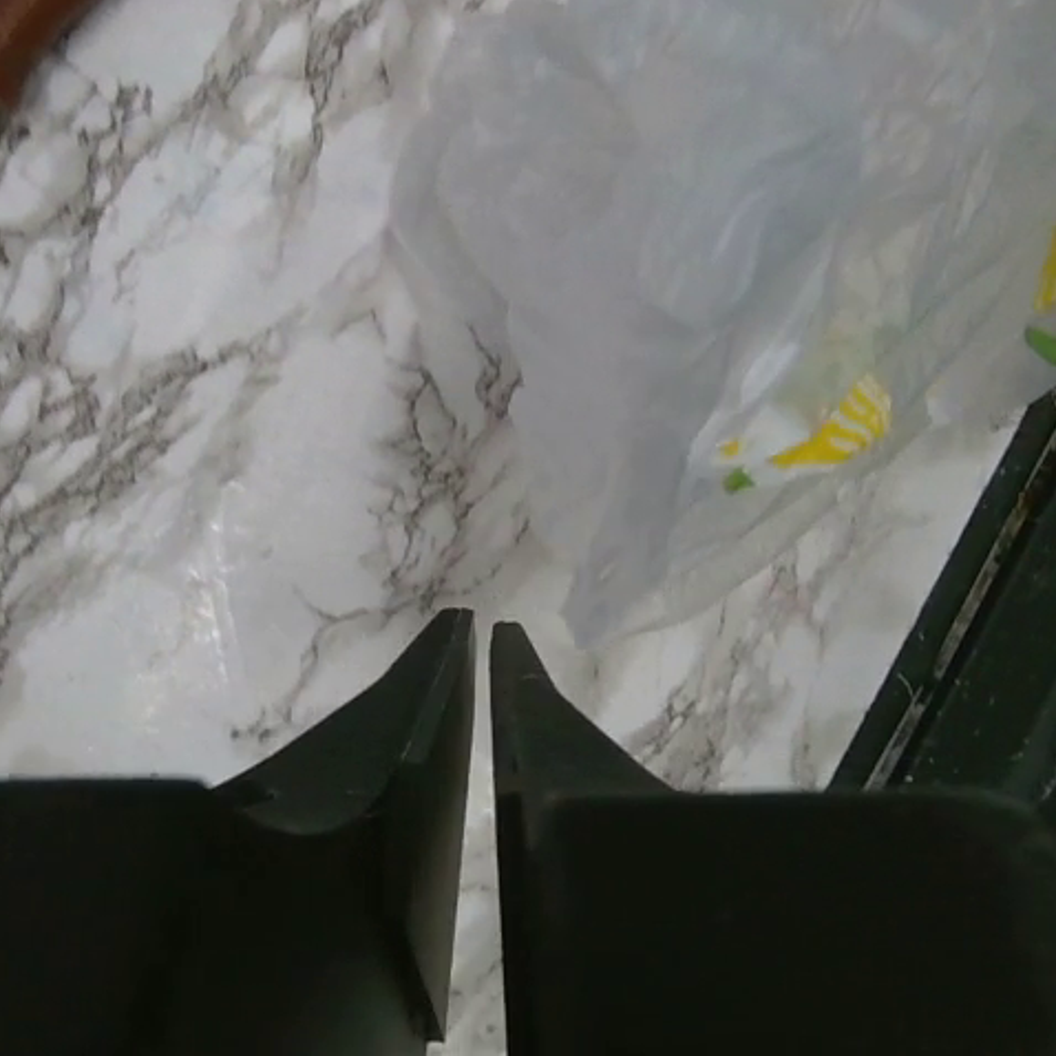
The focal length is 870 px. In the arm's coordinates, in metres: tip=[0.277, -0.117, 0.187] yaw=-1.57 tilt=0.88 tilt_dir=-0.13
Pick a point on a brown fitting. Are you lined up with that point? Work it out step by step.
Brown fitting: at (1, 43)
Going straight down, the gripper lands at: (422, 583)
Gap right in the picture ≈ -0.131 m
Gap up in the picture ≈ 0.169 m
Picture right, in the arm's axes = (cos(yaw), sin(yaw)) = (cos(-1.57), sin(-1.57)) = (0.001, -1.000)
Picture up, in the arm's axes = (-sin(yaw), cos(yaw)) = (1.000, 0.001)
Move = gap right · picture right + gap up · picture up = -0.131 · (0.001, -1.000) + 0.169 · (1.000, 0.001) = (0.169, 0.131) m
Goal = tip + move = (0.277, -0.117) + (0.169, 0.131) = (0.446, 0.014) m
Length of the move = √(0.169² + 0.131²) = 0.214 m
Lined up (within 0.02 m)? 0.214 ≥ 0.02, so no
